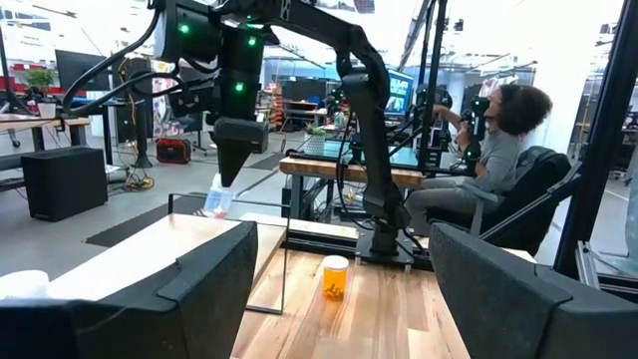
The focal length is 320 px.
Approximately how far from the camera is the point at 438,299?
24.70 inches

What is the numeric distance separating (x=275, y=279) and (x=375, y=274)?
0.710ft

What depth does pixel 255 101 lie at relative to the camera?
0.420m

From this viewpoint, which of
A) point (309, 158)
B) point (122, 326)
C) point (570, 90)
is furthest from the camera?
point (570, 90)

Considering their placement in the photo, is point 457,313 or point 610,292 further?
point 610,292

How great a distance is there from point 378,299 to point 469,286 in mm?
574

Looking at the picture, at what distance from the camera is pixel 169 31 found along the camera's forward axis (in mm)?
358

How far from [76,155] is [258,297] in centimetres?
330.3

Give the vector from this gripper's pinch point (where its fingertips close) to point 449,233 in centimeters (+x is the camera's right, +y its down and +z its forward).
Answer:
(2.7, -0.4, -1.5)

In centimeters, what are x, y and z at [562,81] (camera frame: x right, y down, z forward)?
(262.8, -109.2, 346.7)

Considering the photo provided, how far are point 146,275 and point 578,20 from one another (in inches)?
179.68

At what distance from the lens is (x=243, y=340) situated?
0.492 meters

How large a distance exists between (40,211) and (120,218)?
655 millimetres

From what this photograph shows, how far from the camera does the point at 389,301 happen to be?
613mm

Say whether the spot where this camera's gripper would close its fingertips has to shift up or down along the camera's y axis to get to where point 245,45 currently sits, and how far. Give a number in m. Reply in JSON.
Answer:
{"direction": "up", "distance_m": 0.183}

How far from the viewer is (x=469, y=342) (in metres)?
0.084

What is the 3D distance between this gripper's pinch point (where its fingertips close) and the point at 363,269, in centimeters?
64.8

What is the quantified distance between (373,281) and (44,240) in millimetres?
2952

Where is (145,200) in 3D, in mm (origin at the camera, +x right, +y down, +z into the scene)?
(-1939, 211, 3536)

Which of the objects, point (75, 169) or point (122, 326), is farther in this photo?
point (75, 169)

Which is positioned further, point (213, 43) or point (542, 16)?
point (542, 16)

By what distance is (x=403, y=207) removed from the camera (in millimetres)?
722

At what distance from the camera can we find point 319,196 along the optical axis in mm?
2794

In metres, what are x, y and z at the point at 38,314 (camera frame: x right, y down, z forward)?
(-0.030, 0.014, 0.034)

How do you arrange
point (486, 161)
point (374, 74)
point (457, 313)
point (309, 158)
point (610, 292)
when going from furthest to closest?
point (309, 158) → point (486, 161) → point (610, 292) → point (374, 74) → point (457, 313)

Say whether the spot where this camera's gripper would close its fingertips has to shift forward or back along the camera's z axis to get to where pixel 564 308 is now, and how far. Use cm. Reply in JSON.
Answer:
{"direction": "back", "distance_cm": 5.3}

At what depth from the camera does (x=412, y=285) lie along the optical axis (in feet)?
2.212
